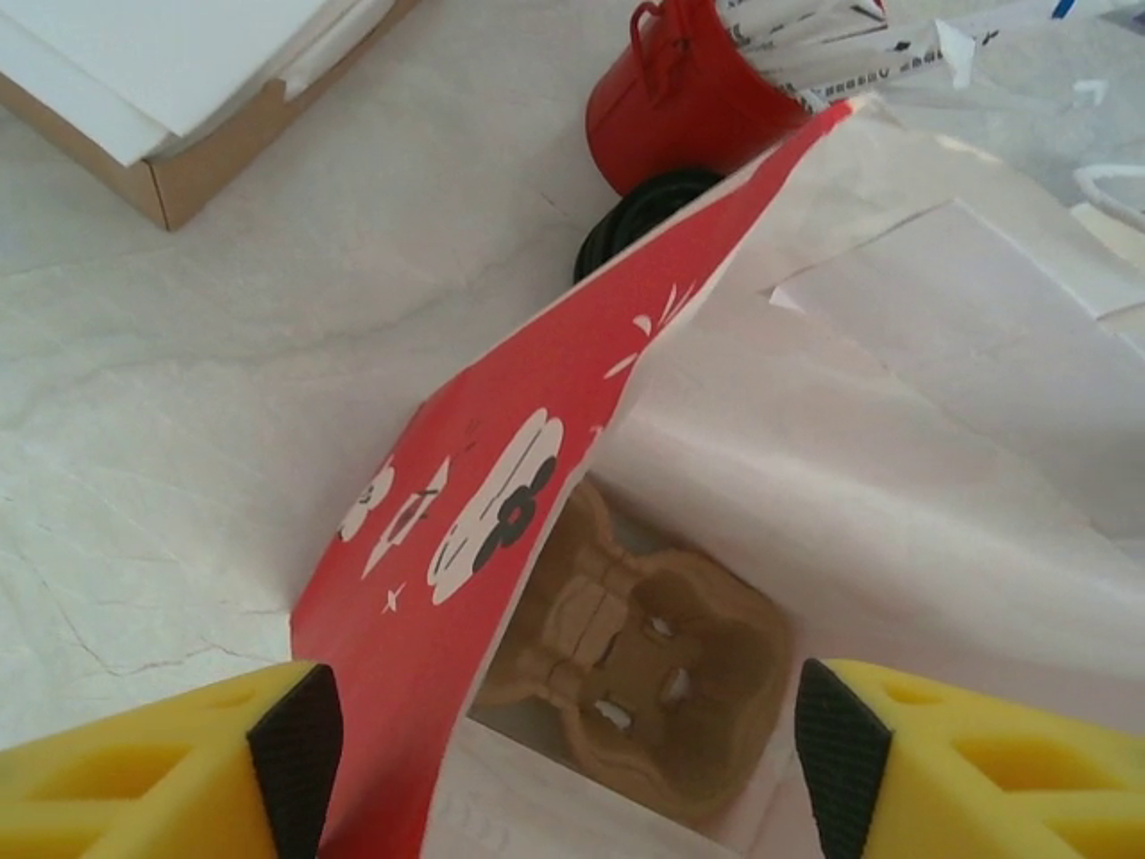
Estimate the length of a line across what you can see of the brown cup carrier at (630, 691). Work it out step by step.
Real size ≈ 10.6 cm
Opposite edges: (586, 773), (705, 555)
Size in pixels = √((705 - 586)² + (773 - 555)²) = 248 px
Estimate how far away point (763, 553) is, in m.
0.288
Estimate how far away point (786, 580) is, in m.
0.299
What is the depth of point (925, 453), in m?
0.172
